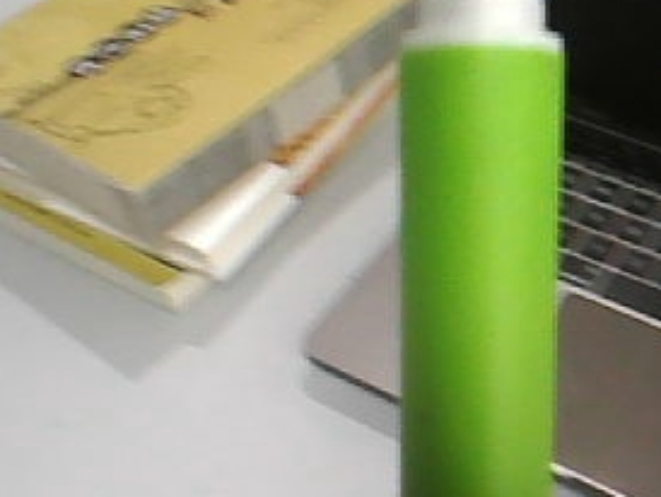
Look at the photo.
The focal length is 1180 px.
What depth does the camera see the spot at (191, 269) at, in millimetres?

~518 millimetres

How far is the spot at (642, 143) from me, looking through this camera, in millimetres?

~573 millimetres

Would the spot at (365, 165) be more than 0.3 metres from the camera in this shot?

Yes

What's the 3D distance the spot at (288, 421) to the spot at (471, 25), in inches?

~15.5 inches

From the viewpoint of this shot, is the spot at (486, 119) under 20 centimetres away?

Yes

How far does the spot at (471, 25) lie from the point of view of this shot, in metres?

~0.099 metres

